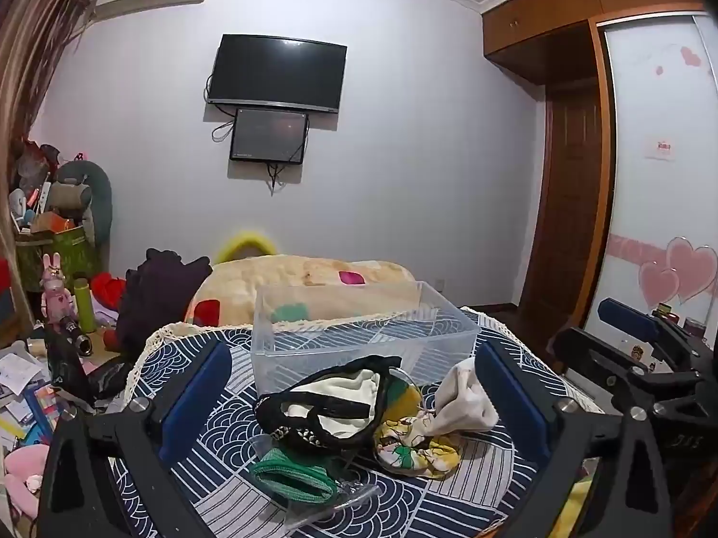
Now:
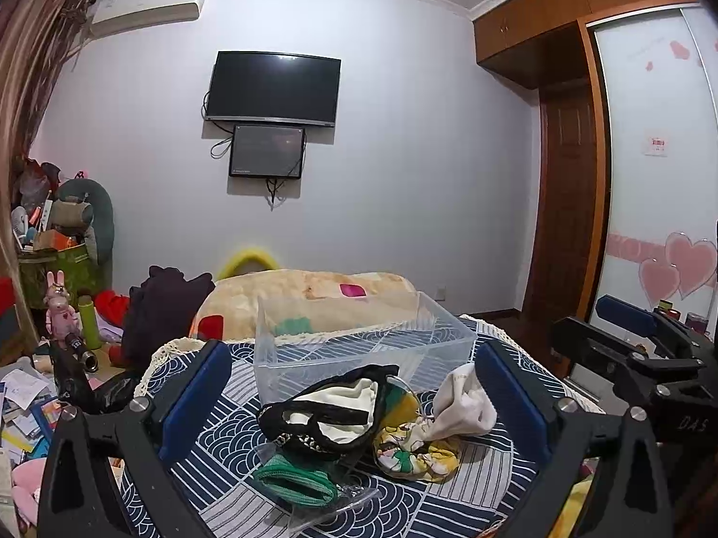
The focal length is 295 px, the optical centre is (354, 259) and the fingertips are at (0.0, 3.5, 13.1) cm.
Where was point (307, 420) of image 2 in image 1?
[306, 413]
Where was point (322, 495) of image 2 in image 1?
[321, 492]
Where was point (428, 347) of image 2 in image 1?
[428, 339]
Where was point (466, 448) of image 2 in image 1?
[467, 445]
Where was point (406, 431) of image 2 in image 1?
[407, 425]
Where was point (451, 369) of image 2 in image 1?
[453, 362]
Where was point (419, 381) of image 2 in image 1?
[420, 374]
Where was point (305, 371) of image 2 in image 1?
[303, 360]
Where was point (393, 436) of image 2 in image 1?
[393, 431]
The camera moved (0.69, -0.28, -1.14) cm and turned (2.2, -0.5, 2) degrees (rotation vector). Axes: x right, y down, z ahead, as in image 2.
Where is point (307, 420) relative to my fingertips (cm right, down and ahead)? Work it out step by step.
Match in image 1: (306, 413)
Lens distortion: too large to triangulate
Depth: about 20.4 cm
Right of the camera: about -3.7 cm
Down from the camera: about 12.7 cm
Offset = (right, down, depth) - fingertips = (-3.7, 12.7, 20.4) - (0.0, 3.5, 13.1) = (-3.7, 9.2, 7.3) cm
Is that point where the fingertips would close? no
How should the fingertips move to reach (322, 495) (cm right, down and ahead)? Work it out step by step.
Match in image 1: (321, 492)
Lens distortion: too large to triangulate
Depth: about 15.8 cm
Right of the camera: about -2.3 cm
Down from the camera: about 16.8 cm
Offset = (right, down, depth) - fingertips = (-2.3, 16.8, 15.8) - (0.0, 3.5, 13.1) = (-2.3, 13.3, 2.7) cm
Is that point where the fingertips would close? no
